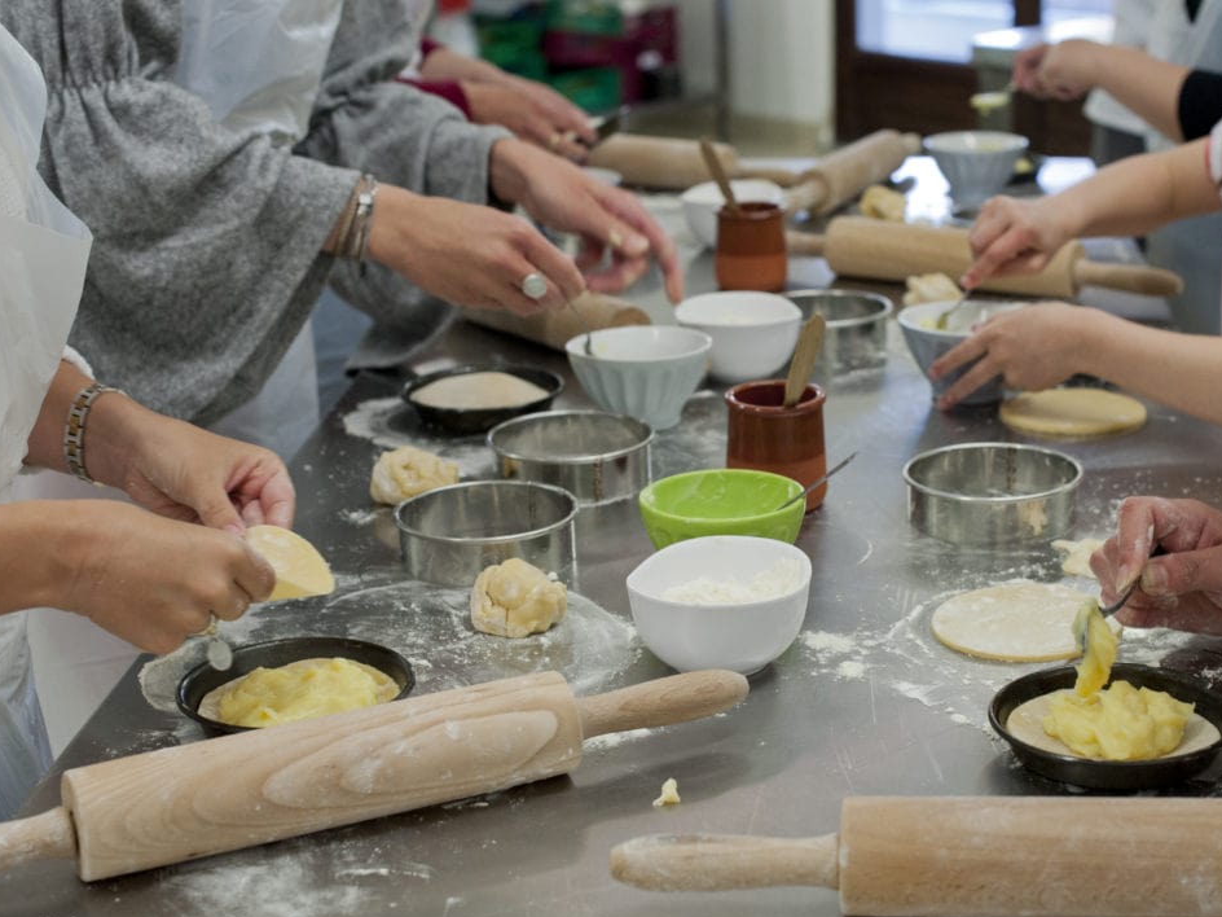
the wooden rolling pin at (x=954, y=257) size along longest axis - 0.4 m
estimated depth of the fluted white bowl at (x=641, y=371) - 1.9 m
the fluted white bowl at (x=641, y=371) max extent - 0.1 m
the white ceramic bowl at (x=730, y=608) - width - 0.1 m
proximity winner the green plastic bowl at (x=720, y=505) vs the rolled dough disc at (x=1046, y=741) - the rolled dough disc
